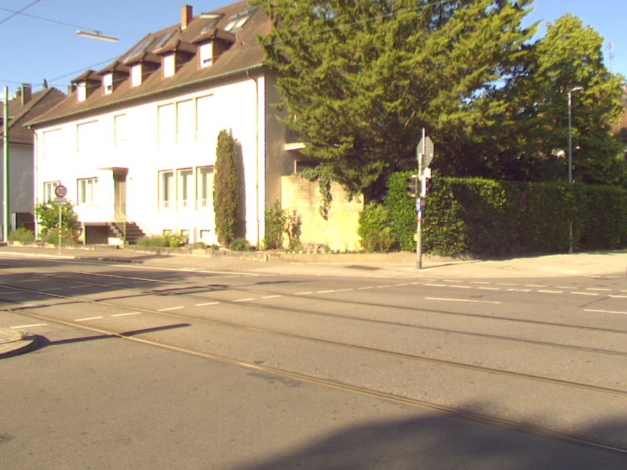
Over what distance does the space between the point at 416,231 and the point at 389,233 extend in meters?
1.15

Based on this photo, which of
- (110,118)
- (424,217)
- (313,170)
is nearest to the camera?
(424,217)

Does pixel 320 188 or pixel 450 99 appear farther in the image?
pixel 320 188

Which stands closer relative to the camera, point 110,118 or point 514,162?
point 514,162

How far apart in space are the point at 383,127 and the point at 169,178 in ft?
47.2

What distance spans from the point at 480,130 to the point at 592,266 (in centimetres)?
613

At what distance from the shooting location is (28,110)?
49247 mm

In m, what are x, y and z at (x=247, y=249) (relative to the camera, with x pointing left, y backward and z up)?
(2.59, -25.31, -0.54)

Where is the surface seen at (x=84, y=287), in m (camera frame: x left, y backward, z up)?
(5.16, -14.40, -1.15)

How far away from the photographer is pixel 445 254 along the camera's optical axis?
2209 cm

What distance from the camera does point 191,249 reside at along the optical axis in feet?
87.3

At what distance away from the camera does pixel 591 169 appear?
113 feet

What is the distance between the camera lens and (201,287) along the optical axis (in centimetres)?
1465

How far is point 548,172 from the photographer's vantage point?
3248cm

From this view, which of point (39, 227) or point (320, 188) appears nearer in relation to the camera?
point (320, 188)

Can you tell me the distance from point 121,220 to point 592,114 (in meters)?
26.4

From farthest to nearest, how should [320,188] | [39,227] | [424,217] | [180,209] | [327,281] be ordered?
[39,227] > [180,209] > [320,188] > [424,217] > [327,281]

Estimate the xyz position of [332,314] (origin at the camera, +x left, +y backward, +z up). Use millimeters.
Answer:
(-297, -10112, -1215)

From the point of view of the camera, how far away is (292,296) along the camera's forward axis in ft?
41.7

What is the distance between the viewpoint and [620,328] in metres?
8.75

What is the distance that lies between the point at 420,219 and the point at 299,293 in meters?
9.47

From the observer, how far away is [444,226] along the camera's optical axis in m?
22.0

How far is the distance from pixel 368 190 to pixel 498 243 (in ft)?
17.1
